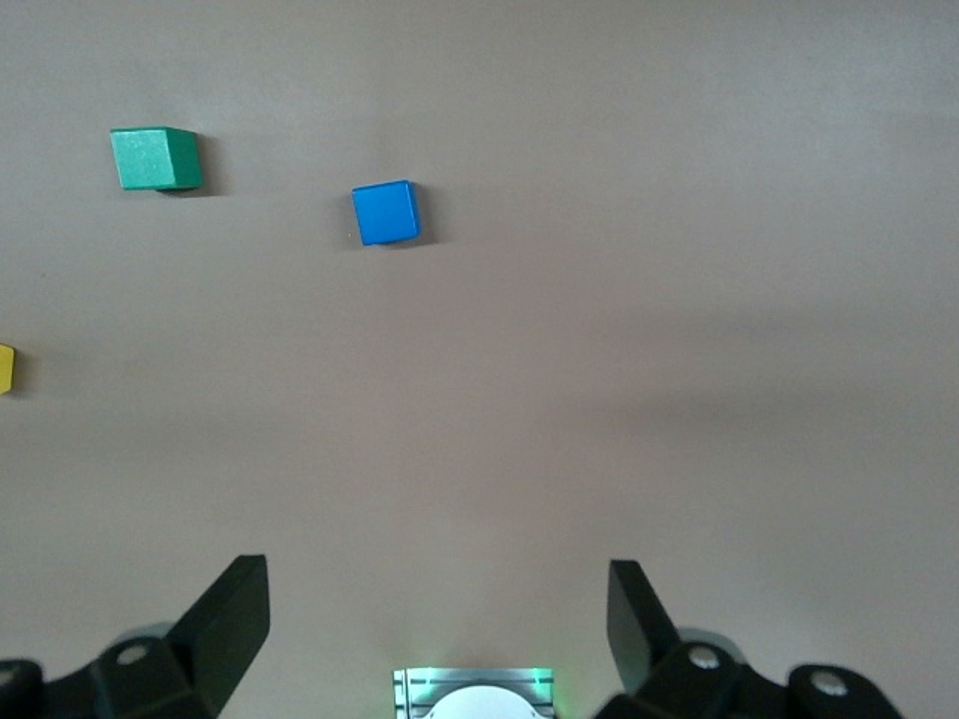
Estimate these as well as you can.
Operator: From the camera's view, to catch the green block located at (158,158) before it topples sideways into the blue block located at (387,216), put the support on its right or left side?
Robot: right
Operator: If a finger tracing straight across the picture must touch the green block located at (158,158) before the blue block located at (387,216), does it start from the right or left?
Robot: left
